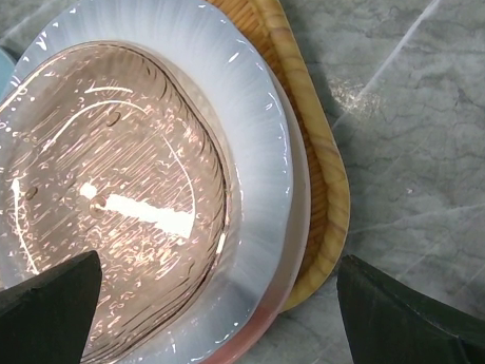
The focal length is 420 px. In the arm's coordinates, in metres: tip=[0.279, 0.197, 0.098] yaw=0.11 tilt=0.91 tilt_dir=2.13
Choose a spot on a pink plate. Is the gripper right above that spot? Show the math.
Pink plate: pixel (97, 193)
Going straight down, the gripper lands at: (239, 255)
Gap right in the picture: about -0.085 m
Gap up in the picture: about 0.022 m
Picture right, in the arm's axes = (cos(yaw), sin(yaw)) = (cos(0.11), sin(0.11)) = (0.994, 0.110)
Picture up, in the arm's axes = (-sin(yaw), cos(yaw)) = (-0.110, 0.994)
Move = gap right * picture right + gap up * picture up = -0.085 * (0.994, 0.110) + 0.022 * (-0.110, 0.994) = (-0.087, 0.013) m
Goal = tip + move = (0.279, 0.197) + (-0.087, 0.013) = (0.192, 0.210) m
Distance to move = sqrt((-0.087)^2 + 0.013^2) = 0.088 m
Lined up (within 0.02 m)? 0.088 >= 0.02, so no
